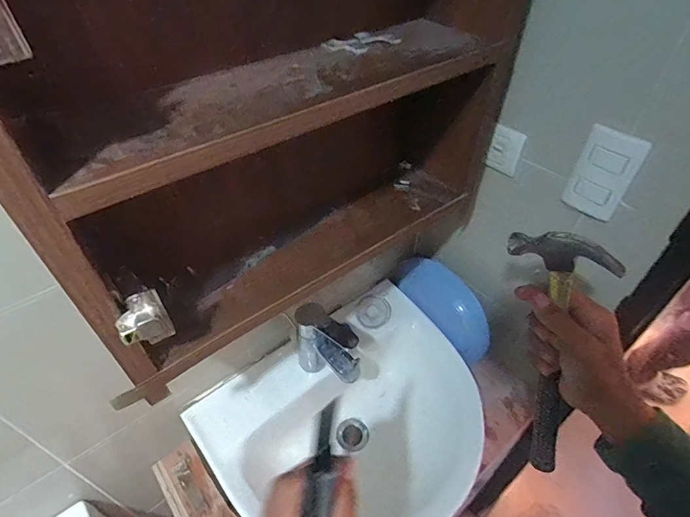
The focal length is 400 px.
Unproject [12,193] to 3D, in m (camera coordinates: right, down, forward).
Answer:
(-0.194, -0.038, 0.236)

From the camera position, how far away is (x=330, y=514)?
328 mm

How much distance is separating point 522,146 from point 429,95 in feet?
0.498

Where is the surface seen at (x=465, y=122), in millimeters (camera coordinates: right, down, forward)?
(168, -189, 562)

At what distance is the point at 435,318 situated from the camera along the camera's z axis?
803mm

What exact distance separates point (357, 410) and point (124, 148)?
26.13 inches

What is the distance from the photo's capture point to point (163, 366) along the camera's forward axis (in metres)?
0.404

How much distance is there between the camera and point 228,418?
67.9 cm

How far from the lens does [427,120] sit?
0.605 meters

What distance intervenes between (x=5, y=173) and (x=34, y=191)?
1.7 centimetres

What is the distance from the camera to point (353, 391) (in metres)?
0.817

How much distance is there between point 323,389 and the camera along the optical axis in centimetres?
80.3

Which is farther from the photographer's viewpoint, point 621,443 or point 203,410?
point 203,410

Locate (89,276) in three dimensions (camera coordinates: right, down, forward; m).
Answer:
(-0.185, 0.013, 0.293)

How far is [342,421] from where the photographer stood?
0.784 metres

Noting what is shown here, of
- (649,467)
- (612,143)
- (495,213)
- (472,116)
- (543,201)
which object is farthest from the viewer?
(495,213)

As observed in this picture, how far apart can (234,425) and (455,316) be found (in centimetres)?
44.2

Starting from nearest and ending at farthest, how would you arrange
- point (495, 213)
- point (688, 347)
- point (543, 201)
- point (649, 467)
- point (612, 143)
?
point (649, 467)
point (612, 143)
point (543, 201)
point (495, 213)
point (688, 347)

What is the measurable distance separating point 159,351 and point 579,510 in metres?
1.314

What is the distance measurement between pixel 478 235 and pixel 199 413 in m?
0.571

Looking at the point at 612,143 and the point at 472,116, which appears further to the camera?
the point at 472,116

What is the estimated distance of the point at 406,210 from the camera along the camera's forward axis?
581mm

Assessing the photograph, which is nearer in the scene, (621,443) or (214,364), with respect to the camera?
(621,443)
